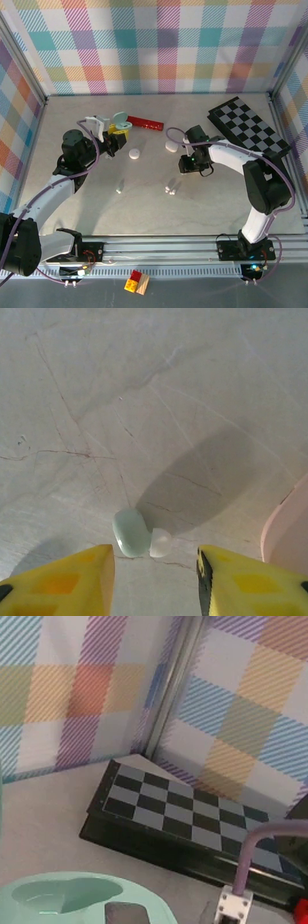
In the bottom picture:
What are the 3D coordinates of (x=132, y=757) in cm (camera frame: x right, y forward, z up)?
(-4.3, 89.3, 2.3)

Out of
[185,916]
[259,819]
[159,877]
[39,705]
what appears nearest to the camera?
[185,916]

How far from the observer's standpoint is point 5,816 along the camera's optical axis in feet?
1.849

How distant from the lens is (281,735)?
0.824 m

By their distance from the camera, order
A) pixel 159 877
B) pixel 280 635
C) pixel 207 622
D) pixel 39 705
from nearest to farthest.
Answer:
pixel 159 877
pixel 39 705
pixel 280 635
pixel 207 622

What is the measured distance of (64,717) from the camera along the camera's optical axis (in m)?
0.722

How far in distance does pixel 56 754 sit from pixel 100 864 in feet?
0.869

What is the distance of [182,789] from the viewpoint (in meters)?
0.719

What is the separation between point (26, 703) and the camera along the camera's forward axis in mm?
639

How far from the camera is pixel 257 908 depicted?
1.142ft

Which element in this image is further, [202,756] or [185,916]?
[202,756]

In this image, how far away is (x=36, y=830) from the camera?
1.846 feet

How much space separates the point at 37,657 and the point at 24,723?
3.79 inches

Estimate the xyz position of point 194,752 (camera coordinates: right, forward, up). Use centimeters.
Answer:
(7.6, 92.0, 3.3)

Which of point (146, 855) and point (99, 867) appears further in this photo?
point (146, 855)

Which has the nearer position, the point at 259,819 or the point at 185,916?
the point at 185,916

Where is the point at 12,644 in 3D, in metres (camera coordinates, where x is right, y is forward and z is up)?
(-0.182, 0.573, 0.162)

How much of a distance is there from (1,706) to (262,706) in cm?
45.4

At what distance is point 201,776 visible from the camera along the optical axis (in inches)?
36.12

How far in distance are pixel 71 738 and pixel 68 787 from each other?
0.105 m

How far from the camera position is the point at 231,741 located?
87.5 cm

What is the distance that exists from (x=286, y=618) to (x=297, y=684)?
0.343ft

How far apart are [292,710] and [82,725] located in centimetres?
34.8
